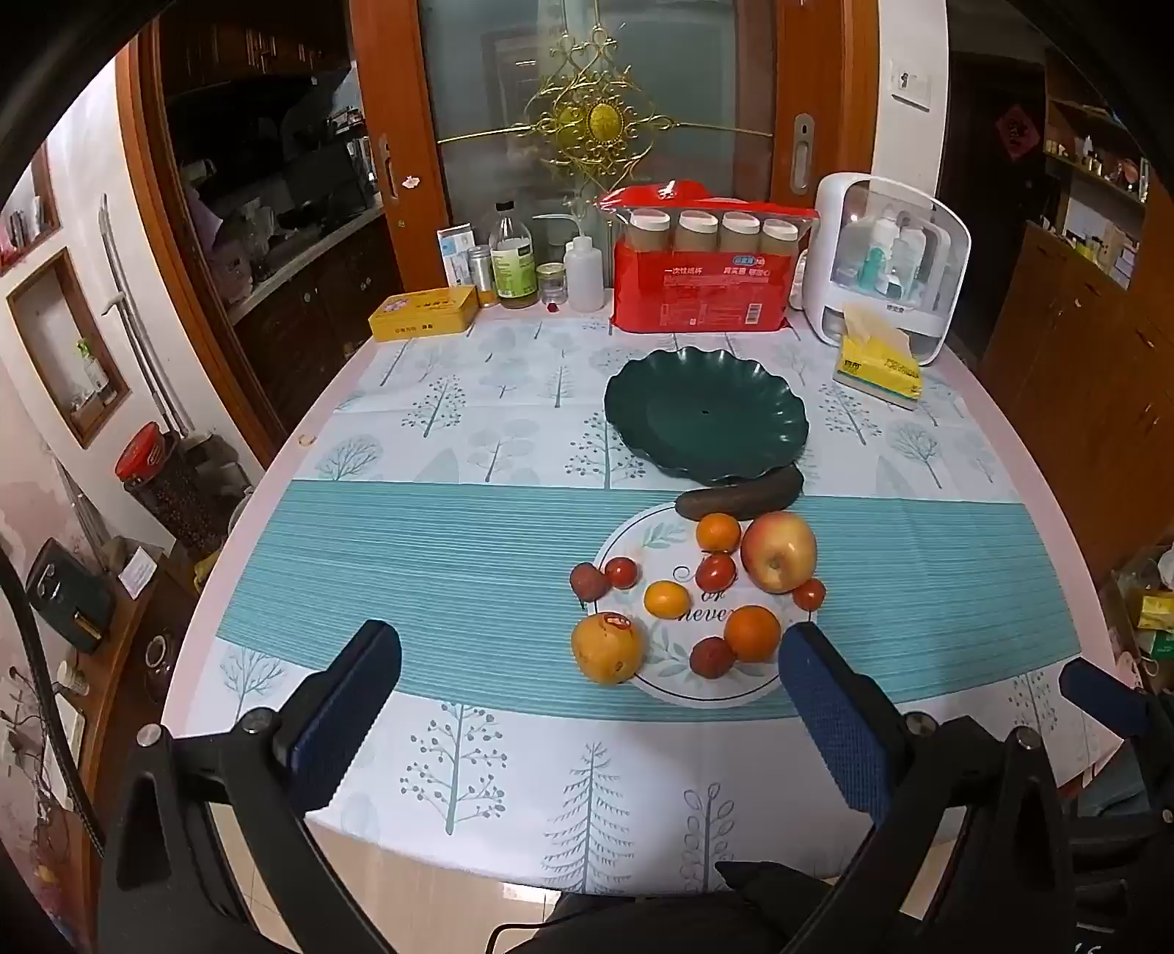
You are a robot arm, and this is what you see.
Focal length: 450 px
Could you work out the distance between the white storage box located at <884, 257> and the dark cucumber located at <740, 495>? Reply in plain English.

I get 55 cm.

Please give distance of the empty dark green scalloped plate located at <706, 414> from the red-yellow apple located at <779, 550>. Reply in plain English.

Just about 24 cm.

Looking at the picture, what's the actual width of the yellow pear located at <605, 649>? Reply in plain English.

Probably around 5 cm.

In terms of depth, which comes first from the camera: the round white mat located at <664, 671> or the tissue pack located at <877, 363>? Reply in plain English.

The round white mat is in front.

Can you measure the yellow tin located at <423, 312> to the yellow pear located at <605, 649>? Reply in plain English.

Around 63 cm.

